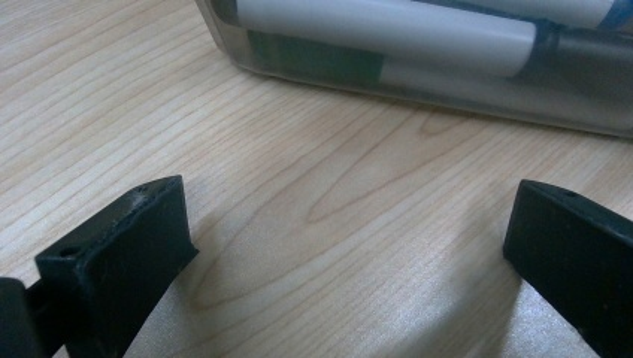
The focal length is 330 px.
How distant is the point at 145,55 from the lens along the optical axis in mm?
129

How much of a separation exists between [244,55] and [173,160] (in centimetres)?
4.3

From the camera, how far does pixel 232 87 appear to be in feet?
0.406

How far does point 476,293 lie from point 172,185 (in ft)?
0.294

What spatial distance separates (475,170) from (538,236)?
0.037 metres

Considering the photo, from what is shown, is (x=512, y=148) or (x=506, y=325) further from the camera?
(x=512, y=148)

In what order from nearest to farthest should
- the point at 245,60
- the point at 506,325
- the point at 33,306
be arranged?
the point at 33,306 → the point at 506,325 → the point at 245,60

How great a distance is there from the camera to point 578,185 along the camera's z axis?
110mm

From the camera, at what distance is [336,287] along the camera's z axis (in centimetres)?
9.5

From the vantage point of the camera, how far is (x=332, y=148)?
0.114 m

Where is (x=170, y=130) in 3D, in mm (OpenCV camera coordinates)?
(-52, -17, 115)

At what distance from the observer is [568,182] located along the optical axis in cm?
11.0

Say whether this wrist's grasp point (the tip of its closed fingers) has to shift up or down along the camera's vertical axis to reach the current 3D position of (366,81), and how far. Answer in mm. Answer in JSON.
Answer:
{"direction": "up", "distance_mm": 41}

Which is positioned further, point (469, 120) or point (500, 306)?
point (469, 120)

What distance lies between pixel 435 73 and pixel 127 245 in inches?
3.70

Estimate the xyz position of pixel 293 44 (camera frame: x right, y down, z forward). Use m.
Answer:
(-0.007, -0.042, 0.101)

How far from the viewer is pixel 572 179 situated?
4.35 inches

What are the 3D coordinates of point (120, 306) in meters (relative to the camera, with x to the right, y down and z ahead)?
(-0.037, 0.024, 0.060)

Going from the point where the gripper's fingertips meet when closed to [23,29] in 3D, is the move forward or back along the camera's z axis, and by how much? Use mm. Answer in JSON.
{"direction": "forward", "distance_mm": 21}

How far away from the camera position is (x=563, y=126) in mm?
113

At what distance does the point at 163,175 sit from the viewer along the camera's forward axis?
10.8 centimetres

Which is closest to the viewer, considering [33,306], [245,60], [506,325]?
[33,306]

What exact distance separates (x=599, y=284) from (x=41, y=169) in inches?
6.20

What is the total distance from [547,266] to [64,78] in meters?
0.170

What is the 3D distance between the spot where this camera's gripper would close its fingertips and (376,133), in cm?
2.7

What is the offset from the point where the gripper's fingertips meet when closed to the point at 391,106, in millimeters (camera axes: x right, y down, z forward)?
(19, -35, 8)
